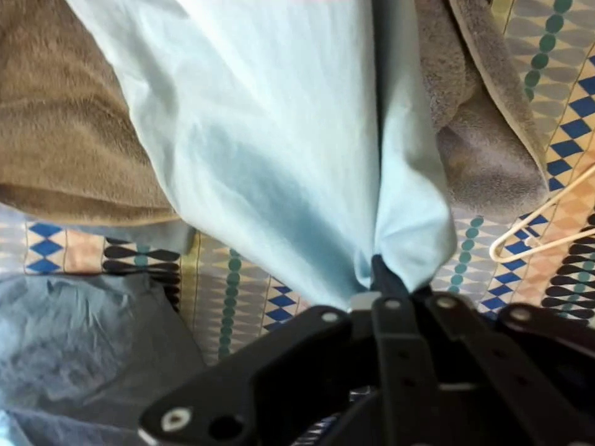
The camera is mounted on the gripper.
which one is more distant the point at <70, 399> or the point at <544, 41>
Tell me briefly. The point at <70, 399>, by depth.
